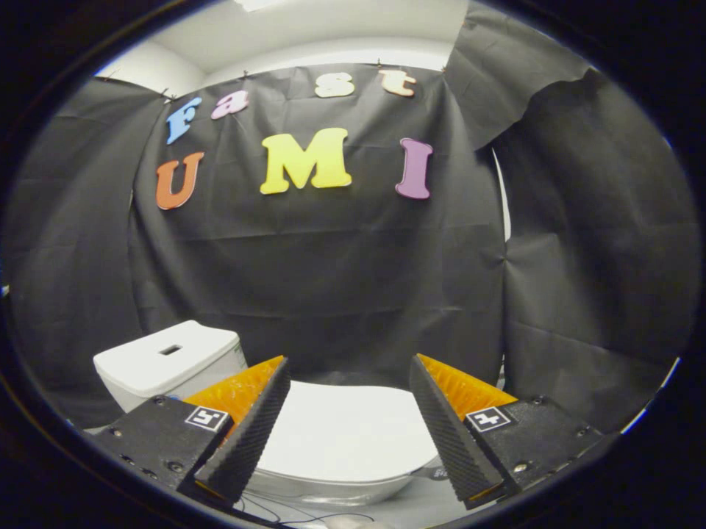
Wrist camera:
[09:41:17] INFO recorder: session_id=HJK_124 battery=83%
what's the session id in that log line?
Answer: the session id is HJK_124.
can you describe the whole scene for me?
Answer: a fisheye view shows a two-fingered gripper pointing at a white toilet with its lid down. black sheets hang all around it, and colourful letters on the back one spell out "fast umi". a pale wall and ceiling show above the sheets.
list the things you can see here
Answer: there's a white toilet with a cistern, black hanging sheets, colourful letters, a pale wall and ceiling, some thin cables, and two gripper fingers with orange parts and square markers.
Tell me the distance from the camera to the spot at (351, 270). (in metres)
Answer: 0.993
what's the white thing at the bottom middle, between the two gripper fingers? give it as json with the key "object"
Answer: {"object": "toilet with its lid closed"}
